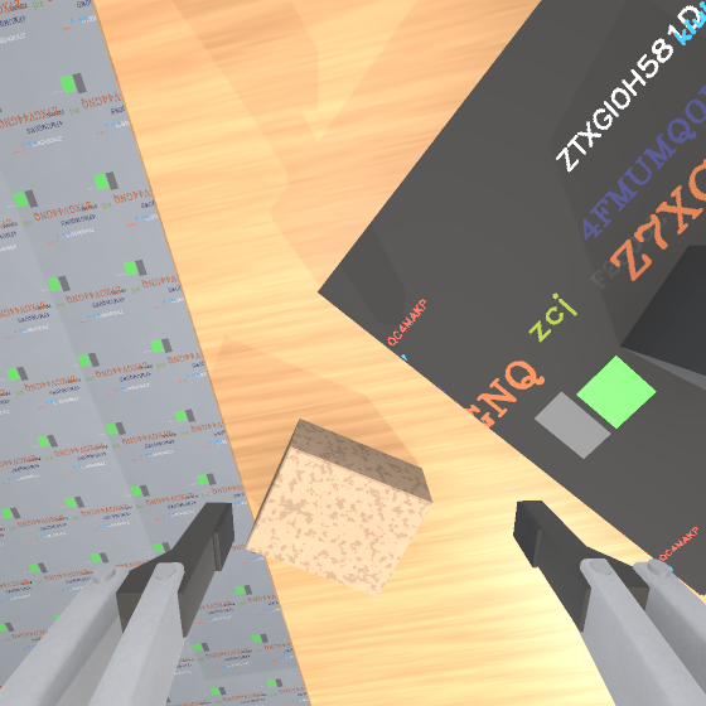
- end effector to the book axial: 0.04 m
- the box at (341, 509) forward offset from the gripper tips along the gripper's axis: 0.04 m
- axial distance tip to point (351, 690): 0.07 m
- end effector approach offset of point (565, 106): 0.04 m
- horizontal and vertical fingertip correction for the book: 0.08 m to the right; 0.09 m up
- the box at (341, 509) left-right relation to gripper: Left
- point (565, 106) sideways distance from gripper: 0.07 m to the right
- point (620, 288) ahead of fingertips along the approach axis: 0.04 m
